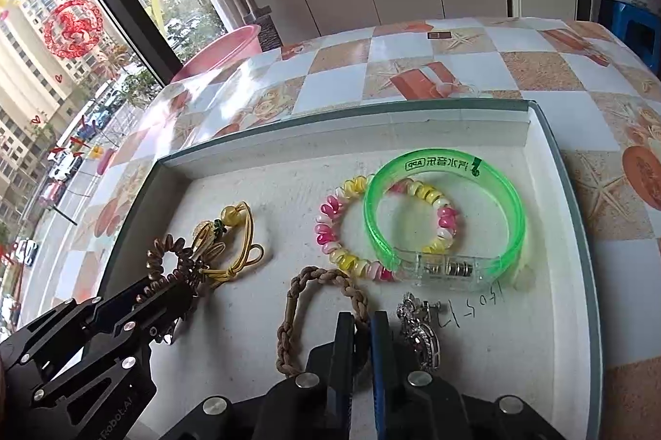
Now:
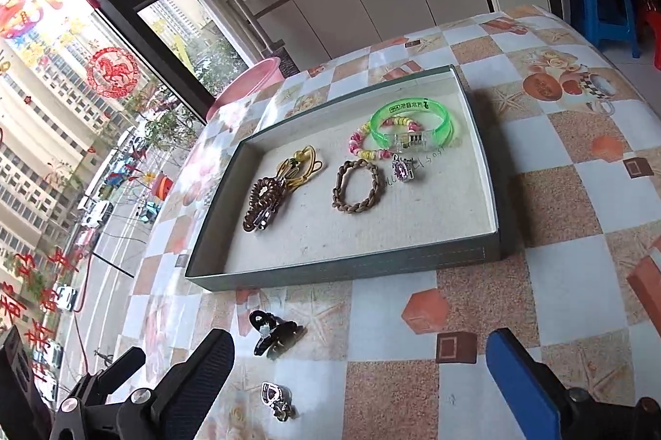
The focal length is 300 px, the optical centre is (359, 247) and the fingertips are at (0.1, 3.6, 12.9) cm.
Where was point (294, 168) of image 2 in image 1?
[218, 242]
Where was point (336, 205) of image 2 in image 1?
[281, 371]
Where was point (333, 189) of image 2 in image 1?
[278, 329]
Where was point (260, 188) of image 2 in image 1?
[165, 257]
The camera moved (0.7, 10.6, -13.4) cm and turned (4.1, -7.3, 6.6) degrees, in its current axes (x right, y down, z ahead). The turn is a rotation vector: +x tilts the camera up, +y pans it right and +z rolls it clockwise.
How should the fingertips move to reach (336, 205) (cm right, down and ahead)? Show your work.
In image 1: (281, 371)
Lens distortion: small
Corrected for the turn = (281, 371) rotated by (-4.1, 7.3, -6.6) degrees = (335, 400)
Disparity in y = 400 - 205 = 195 px
Pixels from centre = 400 - 247 = 153 px
Depth = (focal length * move down - pixels from centre * move ahead) / disparity = (300 * 10.6 - 153 * (-13.4)) / 195 = (3180 - (-2050.2)) / 195 = 5230.2 / 195 = 26.8 cm
Right of the camera = (x - centre x) * depth / focal length = (336 - 359) * 26.8 / 300 = -2.1 cm
Down from the camera = (y - centre y) * depth / focal length = (205 - 247) * 26.8 / 300 = -3.8 cm
Offset = (right, down, depth) - fingertips = (-2.1, -3.8, 26.8) - (0.1, 3.6, 12.9) = (-2.2, -7.4, 13.9) cm
Between the fingers? no
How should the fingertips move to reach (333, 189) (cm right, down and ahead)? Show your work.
In image 1: (278, 329)
Lens distortion: small
Corrected for the turn = (278, 329) rotated by (-4.1, 7.3, -6.6) degrees = (327, 357)
Disparity in y = 357 - 189 = 168 px
Pixels from centre = 357 - 247 = 110 px
Depth = (focal length * move down - pixels from centre * move ahead) / disparity = (300 * 10.6 - 110 * (-13.4)) / 168 = (3180 - (-1474)) / 168 = 4654 / 168 = 27.7 cm
Right of the camera = (x - centre x) * depth / focal length = (333 - 359) * 27.7 / 300 = -2.4 cm
Down from the camera = (y - centre y) * depth / focal length = (189 - 247) * 27.7 / 300 = -5.4 cm
Offset = (right, down, depth) - fingertips = (-2.4, -5.4, 27.7) - (0.1, 3.6, 12.9) = (-2.5, -9.0, 14.8) cm
Between the fingers? no
